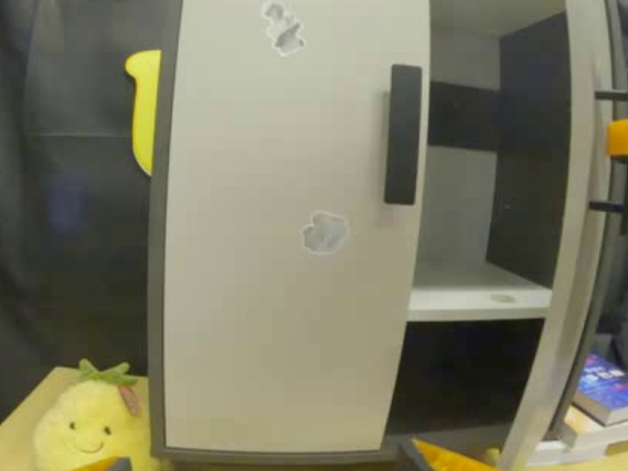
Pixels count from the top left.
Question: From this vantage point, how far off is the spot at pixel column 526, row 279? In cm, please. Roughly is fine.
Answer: 71 centimeters

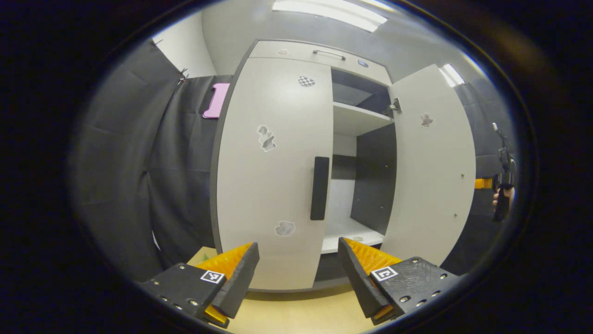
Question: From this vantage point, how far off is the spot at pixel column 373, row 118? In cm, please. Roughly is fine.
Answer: 43 centimeters

